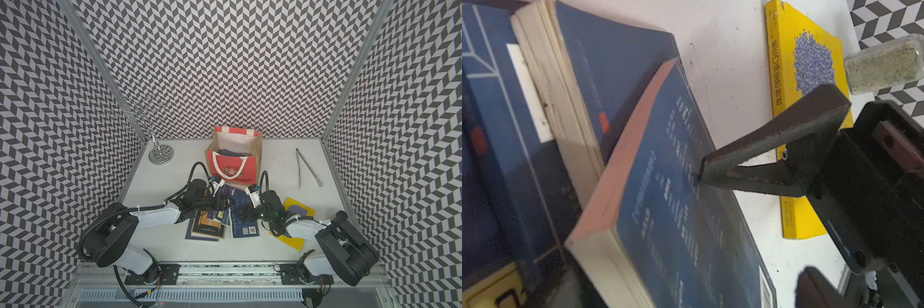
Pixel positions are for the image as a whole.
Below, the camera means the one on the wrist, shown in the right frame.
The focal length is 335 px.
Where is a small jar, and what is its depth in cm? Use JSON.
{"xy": [883, 68], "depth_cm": 44.4}
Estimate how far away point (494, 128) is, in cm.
10.0
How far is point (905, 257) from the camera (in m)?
0.14
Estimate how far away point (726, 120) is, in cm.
26.0
